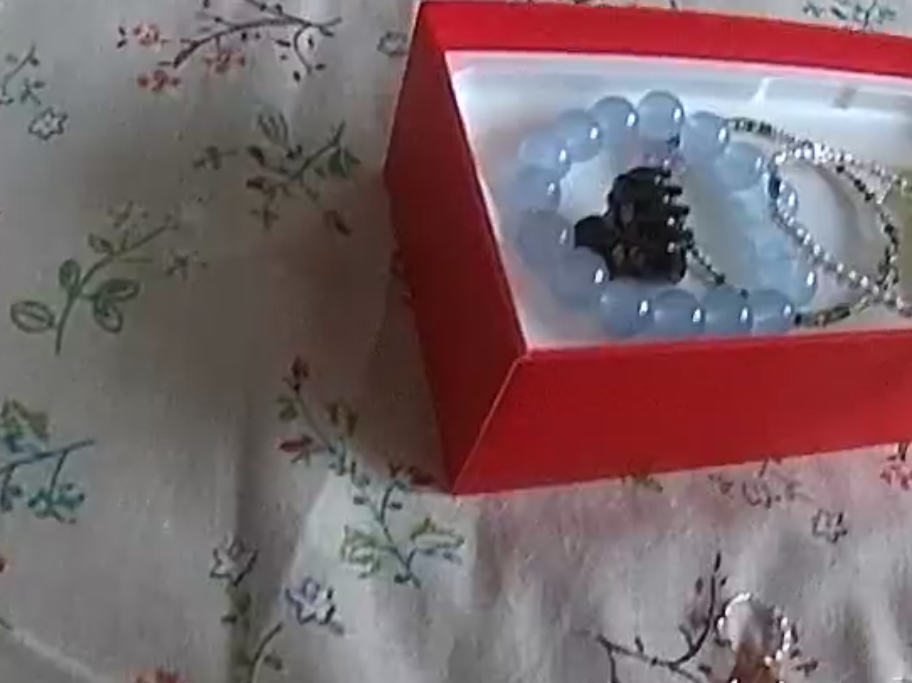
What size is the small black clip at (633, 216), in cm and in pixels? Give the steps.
Actual span ≈ 2.3 cm
Endpoints: (633, 167), (633, 283)
Span in pixels = 283 - 167 = 116 px
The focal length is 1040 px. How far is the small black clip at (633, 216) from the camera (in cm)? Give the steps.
Distance from the camera = focal length × actual span / span in pixels = 1040 × 2.3 / 116 = 20.6 cm
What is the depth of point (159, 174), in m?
0.24
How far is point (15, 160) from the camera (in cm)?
23.7
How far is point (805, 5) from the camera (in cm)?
30.9
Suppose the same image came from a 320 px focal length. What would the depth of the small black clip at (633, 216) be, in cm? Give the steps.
Distance from the camera = focal length × actual span / span in pixels = 320 × 2.3 / 116 = 6.3 cm
